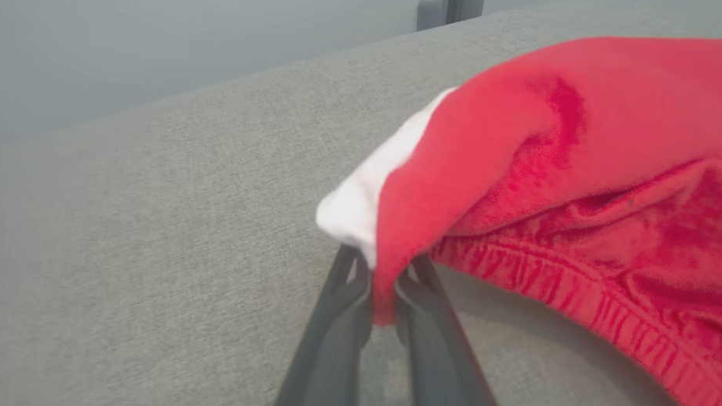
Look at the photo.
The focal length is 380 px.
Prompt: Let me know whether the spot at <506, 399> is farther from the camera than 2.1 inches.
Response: yes

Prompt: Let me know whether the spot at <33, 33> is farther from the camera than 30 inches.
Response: no

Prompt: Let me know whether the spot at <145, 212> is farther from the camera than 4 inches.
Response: yes

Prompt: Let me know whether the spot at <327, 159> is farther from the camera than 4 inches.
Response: yes

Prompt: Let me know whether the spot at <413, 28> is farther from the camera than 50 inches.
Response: no

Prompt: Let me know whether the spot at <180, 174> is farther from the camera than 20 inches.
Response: no

